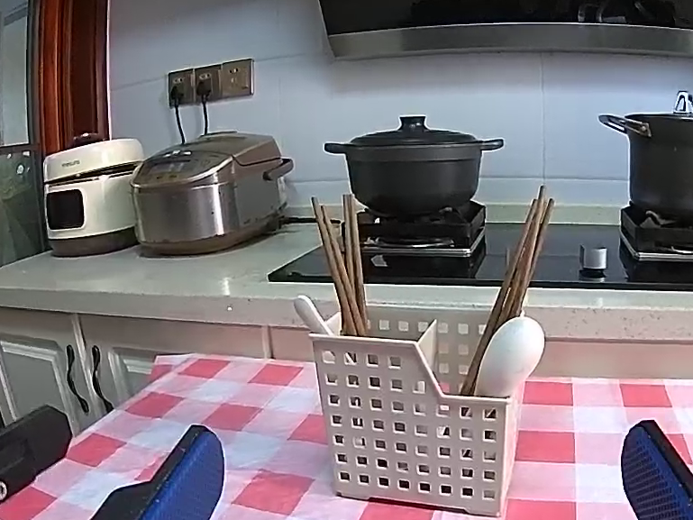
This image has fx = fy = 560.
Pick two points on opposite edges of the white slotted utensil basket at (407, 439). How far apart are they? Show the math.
True size ~ 15.8 cm
Edges: (409, 501), (417, 309)
Size in the image = sqrt((417 - 409)**2 + (501 - 309)**2) = 192 px
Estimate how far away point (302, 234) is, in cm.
111.5
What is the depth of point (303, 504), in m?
0.43
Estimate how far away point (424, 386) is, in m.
0.39
